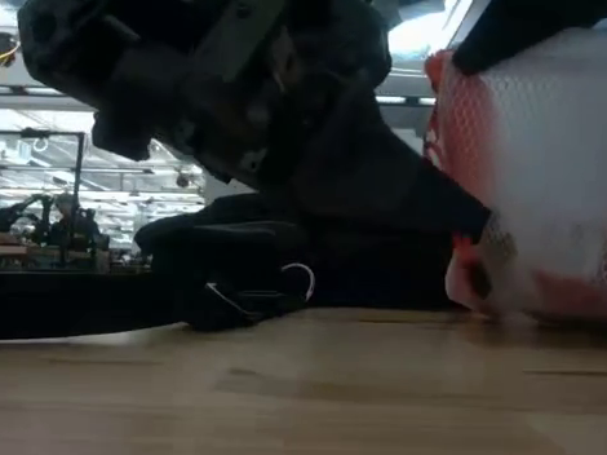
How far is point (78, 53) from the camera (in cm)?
24.0
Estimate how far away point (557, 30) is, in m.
0.176
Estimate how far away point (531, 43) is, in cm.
17.8
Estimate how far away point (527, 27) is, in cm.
16.7
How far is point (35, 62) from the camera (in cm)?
24.5
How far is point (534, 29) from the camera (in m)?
0.166
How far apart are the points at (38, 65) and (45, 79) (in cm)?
0.8
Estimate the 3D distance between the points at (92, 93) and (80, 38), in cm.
3.2
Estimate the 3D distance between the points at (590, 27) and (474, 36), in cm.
11.2
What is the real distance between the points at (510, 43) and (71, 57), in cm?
23.1
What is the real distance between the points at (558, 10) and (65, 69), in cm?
25.1
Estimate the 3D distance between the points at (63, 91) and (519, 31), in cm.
24.7
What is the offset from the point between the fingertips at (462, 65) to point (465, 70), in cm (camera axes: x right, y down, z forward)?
0.0, 0.4, -0.3
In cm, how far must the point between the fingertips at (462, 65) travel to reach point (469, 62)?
0.5
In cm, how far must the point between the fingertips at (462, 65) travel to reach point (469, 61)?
0.5
